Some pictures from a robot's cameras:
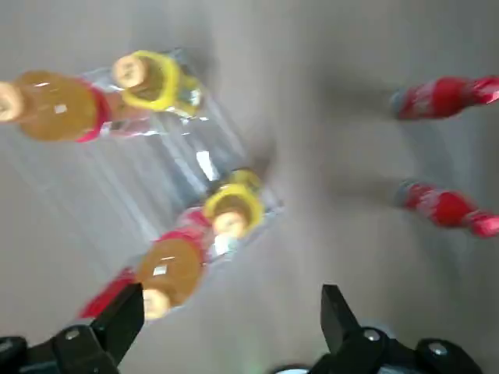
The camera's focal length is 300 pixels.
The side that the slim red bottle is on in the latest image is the right.
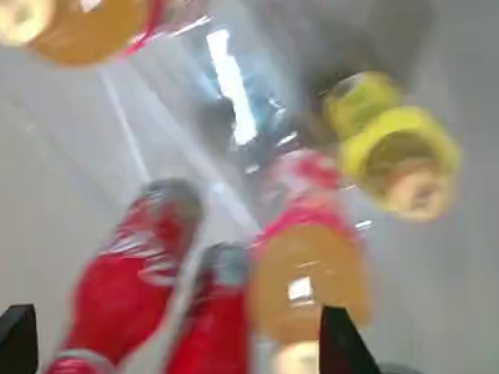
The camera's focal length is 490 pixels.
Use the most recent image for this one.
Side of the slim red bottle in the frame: left.
